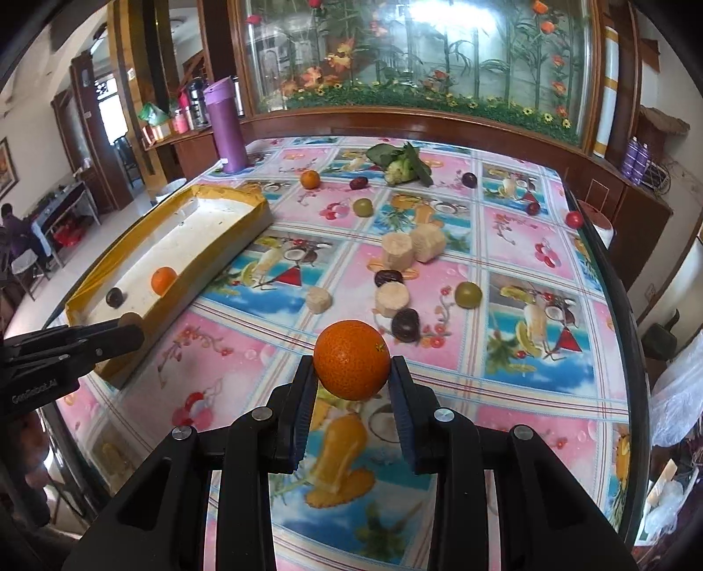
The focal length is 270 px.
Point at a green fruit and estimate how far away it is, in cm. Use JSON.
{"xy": [467, 294], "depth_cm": 22.2}
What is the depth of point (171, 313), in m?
0.233
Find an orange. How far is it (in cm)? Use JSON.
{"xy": [350, 355], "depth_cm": 10.4}
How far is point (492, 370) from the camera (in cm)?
18.8
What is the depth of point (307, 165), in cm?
49.5
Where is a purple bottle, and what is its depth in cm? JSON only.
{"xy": [220, 102], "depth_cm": 40.4}
